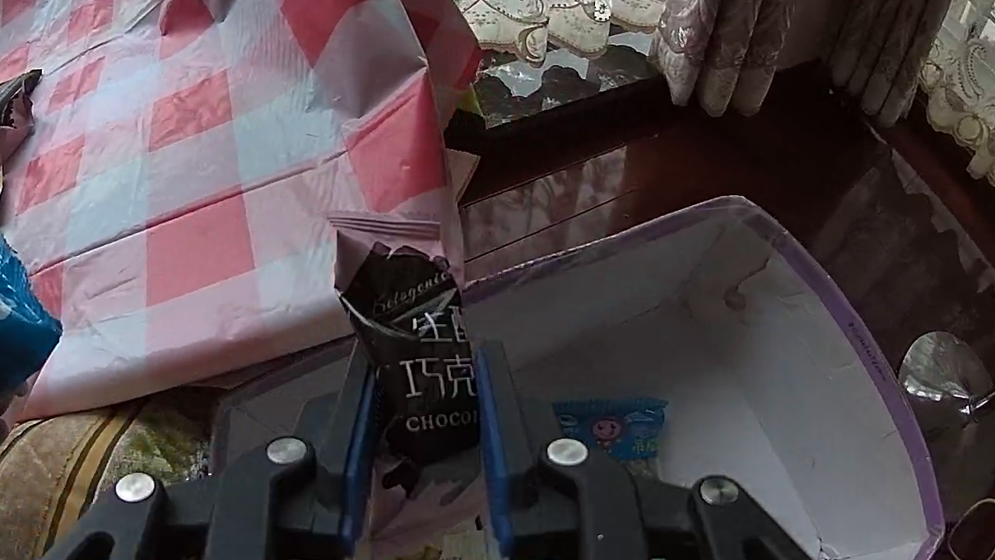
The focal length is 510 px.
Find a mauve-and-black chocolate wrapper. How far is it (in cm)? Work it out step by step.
Pixel: (402, 298)
Edge pixels: (384, 244), (449, 456)
Size in pixels = sqrt((449 - 384)^2 + (456 - 244)^2) = 222 px
Actual size ≈ 5.2 cm
Distance = focal length * actual size / size in pixels = 510 * 5.2 / 222 = 11.9 cm
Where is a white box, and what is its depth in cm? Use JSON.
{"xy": [703, 310], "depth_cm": 31.4}
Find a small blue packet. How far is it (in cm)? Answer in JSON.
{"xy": [625, 428], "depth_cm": 26.9}
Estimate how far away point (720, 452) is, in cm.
26.6
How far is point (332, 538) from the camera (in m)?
0.066
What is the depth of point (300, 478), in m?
0.075
